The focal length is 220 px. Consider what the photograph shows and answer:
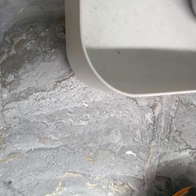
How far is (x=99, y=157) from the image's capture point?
259 millimetres

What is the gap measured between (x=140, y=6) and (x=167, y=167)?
0.20m

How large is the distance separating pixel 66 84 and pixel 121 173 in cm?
12.0

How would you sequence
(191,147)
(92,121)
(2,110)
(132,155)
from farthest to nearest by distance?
(191,147)
(132,155)
(92,121)
(2,110)

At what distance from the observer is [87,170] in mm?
252

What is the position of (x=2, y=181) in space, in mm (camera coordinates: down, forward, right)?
(76, 216, -94)

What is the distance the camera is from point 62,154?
24.1cm

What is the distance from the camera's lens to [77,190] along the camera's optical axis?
0.812ft

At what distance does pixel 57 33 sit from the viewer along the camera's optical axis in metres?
0.24

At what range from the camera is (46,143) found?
0.767ft

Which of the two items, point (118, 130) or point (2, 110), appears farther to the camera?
point (118, 130)

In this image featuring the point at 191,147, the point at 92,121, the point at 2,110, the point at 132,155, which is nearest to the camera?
the point at 2,110

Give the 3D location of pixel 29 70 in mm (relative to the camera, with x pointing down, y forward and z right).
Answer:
(-28, 227, -73)

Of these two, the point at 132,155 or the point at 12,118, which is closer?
the point at 12,118

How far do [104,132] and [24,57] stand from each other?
4.73 inches

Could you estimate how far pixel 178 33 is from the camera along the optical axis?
0.31 metres

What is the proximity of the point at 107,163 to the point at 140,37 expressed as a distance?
152 millimetres

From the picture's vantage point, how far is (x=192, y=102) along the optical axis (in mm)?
317

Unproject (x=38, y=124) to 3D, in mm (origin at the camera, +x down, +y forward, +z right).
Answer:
(26, 230, -64)

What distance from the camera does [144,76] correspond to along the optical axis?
28.0 cm

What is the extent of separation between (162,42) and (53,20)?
0.15 meters

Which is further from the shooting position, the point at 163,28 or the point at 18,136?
the point at 163,28

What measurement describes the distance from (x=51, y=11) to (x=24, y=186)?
0.18 meters
